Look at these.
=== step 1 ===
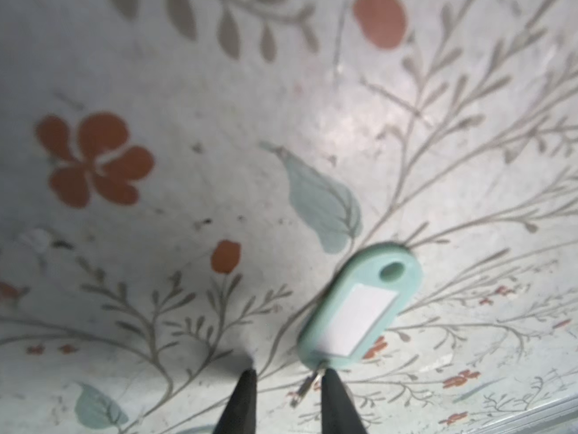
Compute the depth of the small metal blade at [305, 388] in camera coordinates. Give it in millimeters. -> About 110 millimetres
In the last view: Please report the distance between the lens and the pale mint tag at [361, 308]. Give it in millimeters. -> About 85 millimetres
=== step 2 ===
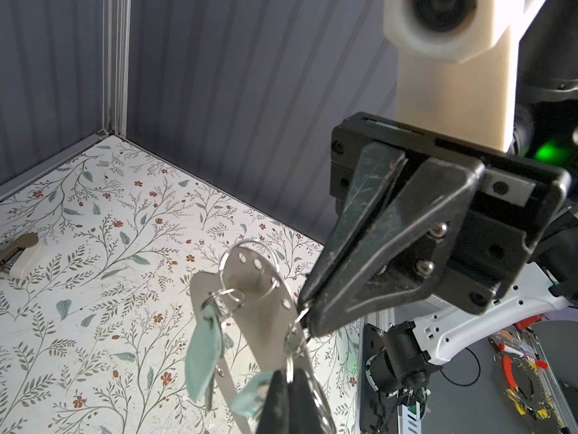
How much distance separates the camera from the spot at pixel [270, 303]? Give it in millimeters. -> About 111 millimetres
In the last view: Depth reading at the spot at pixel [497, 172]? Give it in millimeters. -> About 126 millimetres
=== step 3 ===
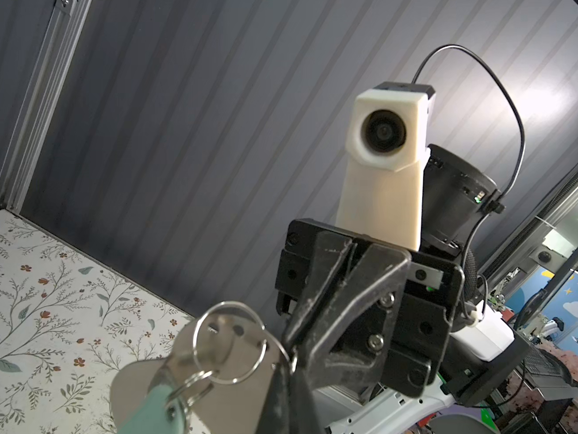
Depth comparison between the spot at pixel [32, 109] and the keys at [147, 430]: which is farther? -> The spot at pixel [32, 109]
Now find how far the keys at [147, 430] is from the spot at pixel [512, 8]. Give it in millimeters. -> About 766 millimetres
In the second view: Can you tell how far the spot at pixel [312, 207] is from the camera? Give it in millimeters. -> About 772 millimetres
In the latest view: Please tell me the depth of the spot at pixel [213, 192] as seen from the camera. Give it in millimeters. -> About 669 millimetres
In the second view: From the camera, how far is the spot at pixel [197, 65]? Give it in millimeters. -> About 644 millimetres
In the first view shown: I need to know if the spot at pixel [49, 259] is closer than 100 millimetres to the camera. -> Yes
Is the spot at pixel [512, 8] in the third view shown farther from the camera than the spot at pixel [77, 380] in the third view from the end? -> Yes
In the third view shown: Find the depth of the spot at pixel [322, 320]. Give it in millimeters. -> About 118 millimetres
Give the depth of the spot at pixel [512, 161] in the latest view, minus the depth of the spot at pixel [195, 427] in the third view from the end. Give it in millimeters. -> 520 millimetres
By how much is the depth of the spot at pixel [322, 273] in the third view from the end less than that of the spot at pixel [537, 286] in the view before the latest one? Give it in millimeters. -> 310 millimetres
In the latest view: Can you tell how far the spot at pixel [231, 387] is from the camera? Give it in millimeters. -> About 93 millimetres
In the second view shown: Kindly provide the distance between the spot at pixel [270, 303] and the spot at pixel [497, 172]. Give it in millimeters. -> About 107 millimetres
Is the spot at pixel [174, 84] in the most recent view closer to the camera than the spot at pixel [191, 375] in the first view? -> No
